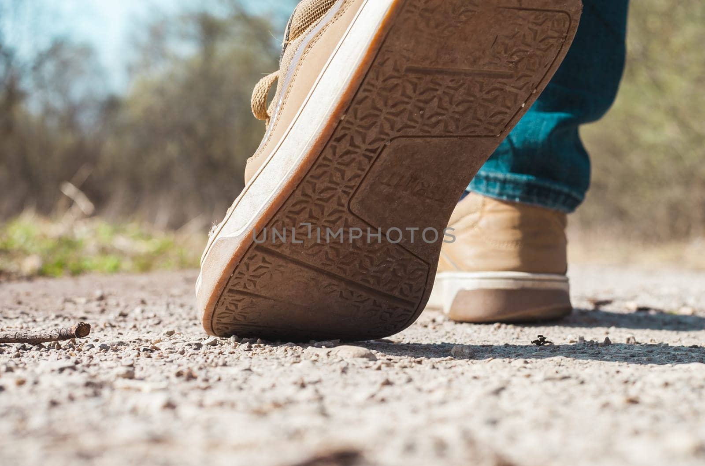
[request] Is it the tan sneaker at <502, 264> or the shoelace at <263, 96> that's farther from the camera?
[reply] tan sneaker
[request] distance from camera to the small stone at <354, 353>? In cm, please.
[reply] 37.1
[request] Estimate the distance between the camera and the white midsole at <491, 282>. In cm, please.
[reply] 49.5
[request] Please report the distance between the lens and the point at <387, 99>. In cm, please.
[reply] 35.5
